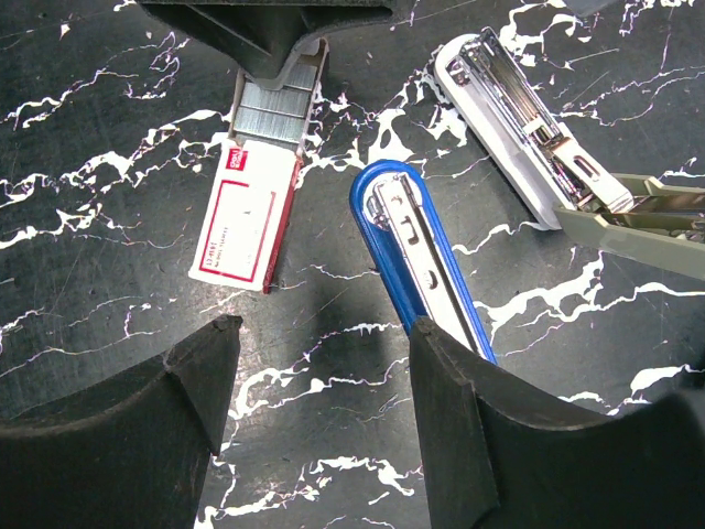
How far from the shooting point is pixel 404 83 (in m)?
0.240

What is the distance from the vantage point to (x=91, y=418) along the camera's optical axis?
7.0 centimetres

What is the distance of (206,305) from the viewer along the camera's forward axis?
23.6 centimetres

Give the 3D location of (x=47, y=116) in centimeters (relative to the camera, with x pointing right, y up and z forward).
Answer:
(-15.4, 7.5, 23.7)

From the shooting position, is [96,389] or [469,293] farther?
[469,293]

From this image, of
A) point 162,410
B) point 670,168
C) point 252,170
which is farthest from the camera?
point 670,168

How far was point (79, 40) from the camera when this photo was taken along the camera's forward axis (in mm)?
238

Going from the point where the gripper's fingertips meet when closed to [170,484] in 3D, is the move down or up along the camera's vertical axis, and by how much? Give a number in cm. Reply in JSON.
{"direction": "down", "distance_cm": 2.3}

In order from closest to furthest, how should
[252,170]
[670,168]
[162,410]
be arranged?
1. [162,410]
2. [252,170]
3. [670,168]

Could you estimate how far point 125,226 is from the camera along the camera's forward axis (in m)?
0.236

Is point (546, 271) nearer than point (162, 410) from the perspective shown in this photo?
No

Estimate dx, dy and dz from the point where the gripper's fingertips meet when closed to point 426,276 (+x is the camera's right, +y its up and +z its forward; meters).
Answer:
(0.042, 0.014, 0.061)

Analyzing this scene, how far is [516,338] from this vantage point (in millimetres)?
237

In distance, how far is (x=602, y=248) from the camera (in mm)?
200

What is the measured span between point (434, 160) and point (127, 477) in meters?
0.202

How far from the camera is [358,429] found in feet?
0.772

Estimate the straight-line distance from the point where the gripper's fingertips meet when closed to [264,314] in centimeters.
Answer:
9.4

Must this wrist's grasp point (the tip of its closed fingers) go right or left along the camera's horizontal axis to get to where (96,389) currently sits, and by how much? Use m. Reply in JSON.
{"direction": "left", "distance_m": 0.038}

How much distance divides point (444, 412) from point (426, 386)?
0.017 m

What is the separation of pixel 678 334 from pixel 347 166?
185 millimetres

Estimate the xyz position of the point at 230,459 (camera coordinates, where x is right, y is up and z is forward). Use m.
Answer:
(-0.060, -0.096, 0.234)

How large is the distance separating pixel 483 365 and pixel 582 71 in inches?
7.99

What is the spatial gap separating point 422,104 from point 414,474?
0.603 feet

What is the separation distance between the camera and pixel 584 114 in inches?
9.46

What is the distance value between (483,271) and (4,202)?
24.2cm

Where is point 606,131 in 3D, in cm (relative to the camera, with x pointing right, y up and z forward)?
(12.7, 6.7, 24.0)

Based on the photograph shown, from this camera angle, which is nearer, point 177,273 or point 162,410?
point 162,410
